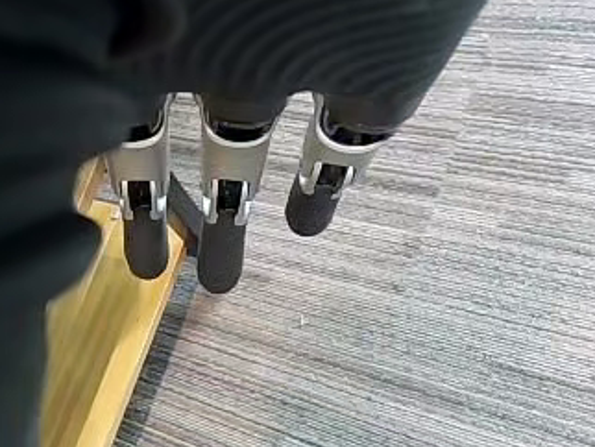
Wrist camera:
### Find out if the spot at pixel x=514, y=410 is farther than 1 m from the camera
No.

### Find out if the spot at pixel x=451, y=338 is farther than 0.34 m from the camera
Yes.

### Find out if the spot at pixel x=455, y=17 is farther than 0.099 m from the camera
No.

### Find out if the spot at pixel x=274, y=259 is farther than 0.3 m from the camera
Yes.

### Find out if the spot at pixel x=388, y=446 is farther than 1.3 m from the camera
No.

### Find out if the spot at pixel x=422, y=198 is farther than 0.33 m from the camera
Yes.

